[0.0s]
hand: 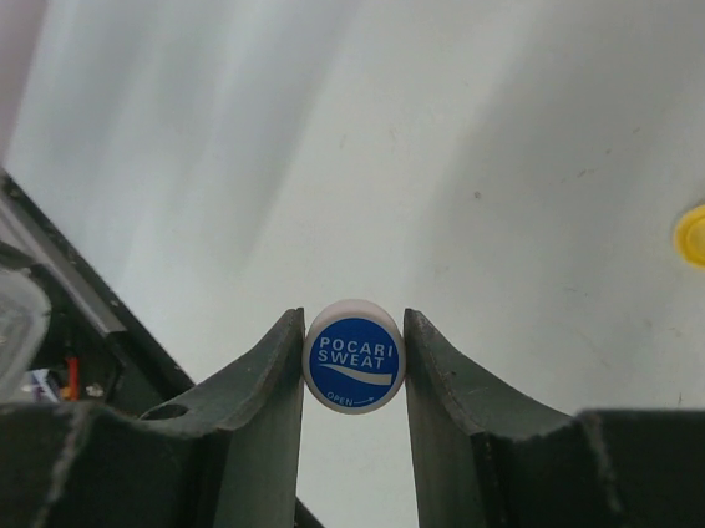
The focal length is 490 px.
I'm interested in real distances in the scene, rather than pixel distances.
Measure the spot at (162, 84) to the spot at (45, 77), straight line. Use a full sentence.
Measured point to point, the spot at (162, 84) and the spot at (45, 77) are 9.1 inches apart.
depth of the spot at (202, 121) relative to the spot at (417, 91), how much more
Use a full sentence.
Depth-wise, the spot at (202, 121) exceeds the spot at (417, 91) by 4.4 inches.
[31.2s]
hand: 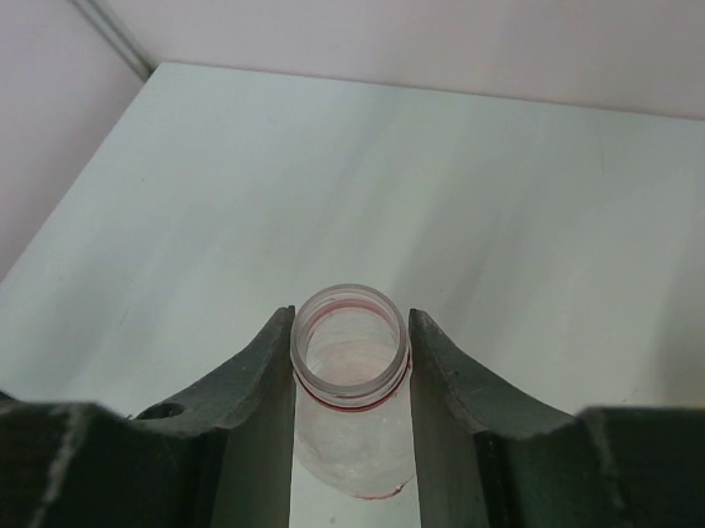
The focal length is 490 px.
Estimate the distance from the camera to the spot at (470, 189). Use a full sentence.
From where the picture was taken, the spot at (470, 189) is about 19.5 inches away.
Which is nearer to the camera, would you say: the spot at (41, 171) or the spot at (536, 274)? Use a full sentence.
For the spot at (41, 171) versus the spot at (536, 274), closer to the camera is the spot at (536, 274).
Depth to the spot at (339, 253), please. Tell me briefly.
The scene depth at the spot at (339, 253) is 20.2 inches.
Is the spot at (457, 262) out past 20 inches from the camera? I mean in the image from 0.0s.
No.
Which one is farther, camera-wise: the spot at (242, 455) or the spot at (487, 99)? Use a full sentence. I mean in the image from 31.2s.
Of the spot at (242, 455) and the spot at (487, 99), the more distant from the viewpoint is the spot at (487, 99).
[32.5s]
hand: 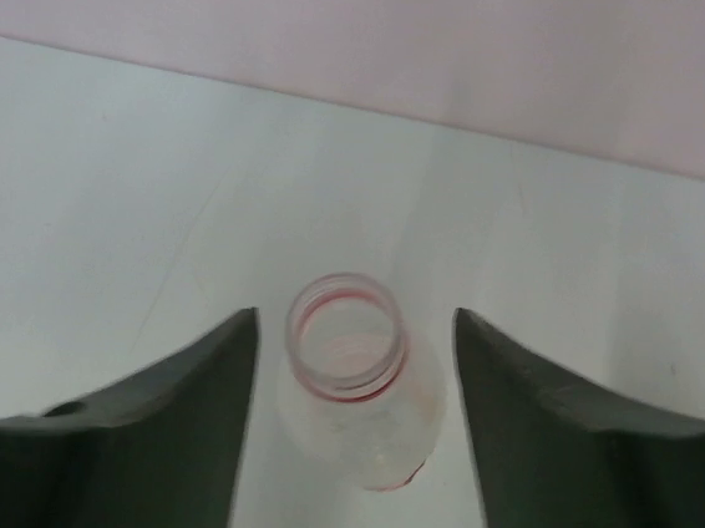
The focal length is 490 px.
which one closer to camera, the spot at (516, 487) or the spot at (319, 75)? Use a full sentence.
Between the spot at (516, 487) and the spot at (319, 75), the one closer to the camera is the spot at (516, 487).
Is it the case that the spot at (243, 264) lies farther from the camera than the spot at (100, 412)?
Yes.
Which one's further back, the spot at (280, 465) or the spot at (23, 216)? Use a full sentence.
Given the spot at (280, 465) and the spot at (23, 216), the farther one from the lens is the spot at (23, 216).
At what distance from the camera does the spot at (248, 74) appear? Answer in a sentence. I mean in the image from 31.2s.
The distance from the camera to the spot at (248, 74) comes out to 27.7 inches.
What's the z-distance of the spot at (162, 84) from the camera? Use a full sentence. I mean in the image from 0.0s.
The distance from the camera to the spot at (162, 84) is 17.8 inches.
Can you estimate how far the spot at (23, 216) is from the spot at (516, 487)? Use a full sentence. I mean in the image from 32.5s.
The Euclidean distance from the spot at (516, 487) to the spot at (23, 216) measures 18.6 inches.
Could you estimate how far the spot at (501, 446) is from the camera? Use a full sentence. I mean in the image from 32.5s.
Relative to the camera, the spot at (501, 446) sits at a depth of 4.0 inches.
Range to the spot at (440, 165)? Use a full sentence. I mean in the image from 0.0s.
The camera sees the spot at (440, 165) at a depth of 11.8 inches.
